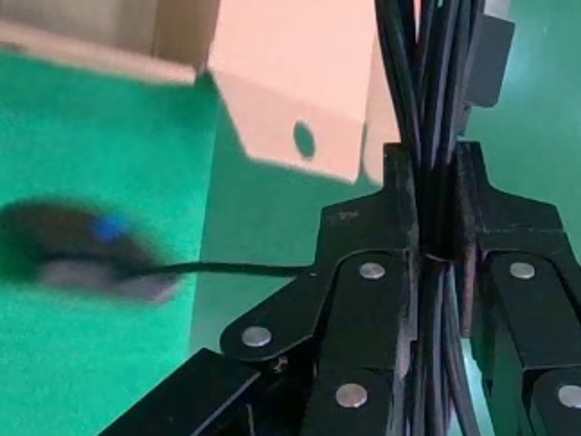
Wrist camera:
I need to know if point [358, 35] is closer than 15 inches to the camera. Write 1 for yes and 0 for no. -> 0
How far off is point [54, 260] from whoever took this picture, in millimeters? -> 421 millimeters.
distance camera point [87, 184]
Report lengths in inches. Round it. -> 17 inches.
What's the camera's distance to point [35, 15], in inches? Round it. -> 16 inches.
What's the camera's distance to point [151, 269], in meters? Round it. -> 0.45 meters.
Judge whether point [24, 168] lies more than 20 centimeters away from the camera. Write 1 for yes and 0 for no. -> 1
